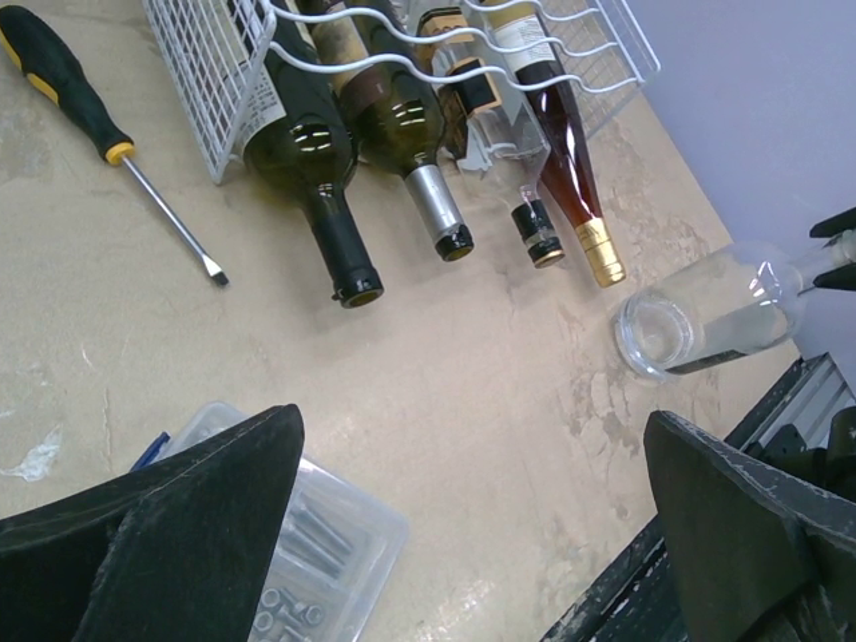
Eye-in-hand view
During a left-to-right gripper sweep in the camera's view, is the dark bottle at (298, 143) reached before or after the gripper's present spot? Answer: before
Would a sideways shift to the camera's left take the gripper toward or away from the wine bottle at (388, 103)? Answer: toward
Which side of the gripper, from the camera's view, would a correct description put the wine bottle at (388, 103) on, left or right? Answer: left
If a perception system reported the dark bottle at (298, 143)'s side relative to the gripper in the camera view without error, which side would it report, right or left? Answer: left
